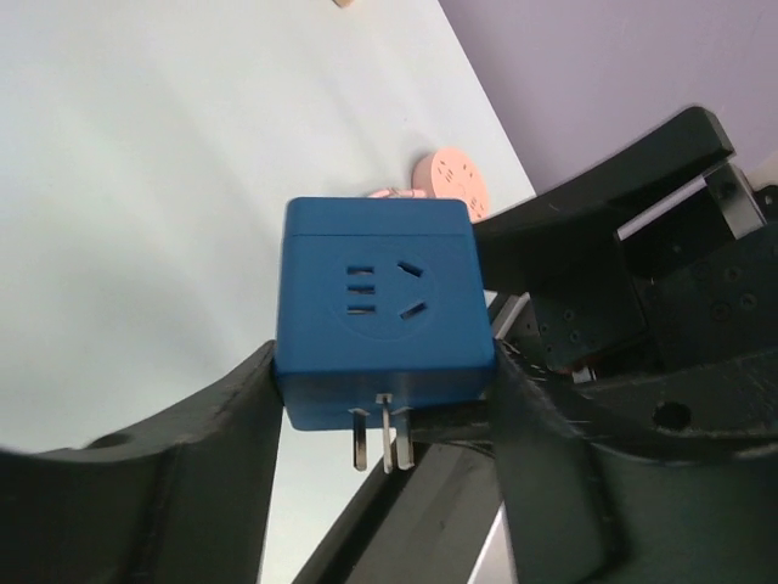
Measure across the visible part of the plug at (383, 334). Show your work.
Real span ≈ 5.7 cm
Edge pixels: (277, 334), (490, 334)
Span in the image = 490 − 277 = 213 px
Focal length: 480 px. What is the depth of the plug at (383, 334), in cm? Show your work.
Distance = focal length × real span ÷ span in the image = 480 × 5.7 ÷ 213 = 12.8 cm
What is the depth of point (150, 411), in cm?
29.2
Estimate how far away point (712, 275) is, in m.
0.16
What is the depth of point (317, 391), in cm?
13.1
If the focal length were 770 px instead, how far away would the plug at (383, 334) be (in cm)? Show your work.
Distance = focal length × real span ÷ span in the image = 770 × 5.7 ÷ 213 = 20.6 cm
